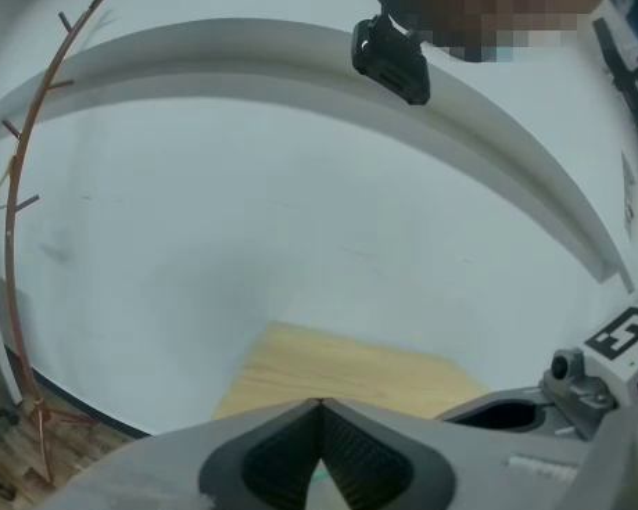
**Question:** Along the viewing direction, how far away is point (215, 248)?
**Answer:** I'd say 51.8cm.

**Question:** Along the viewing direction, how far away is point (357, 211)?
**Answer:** I'd say 54.6cm.

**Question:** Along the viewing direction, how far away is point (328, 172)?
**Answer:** I'd say 53.3cm.

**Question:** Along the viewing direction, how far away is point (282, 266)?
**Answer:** I'd say 53.6cm.

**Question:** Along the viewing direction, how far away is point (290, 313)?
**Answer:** I'd say 54.6cm.

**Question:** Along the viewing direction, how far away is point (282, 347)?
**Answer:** I'd say 40.4cm.

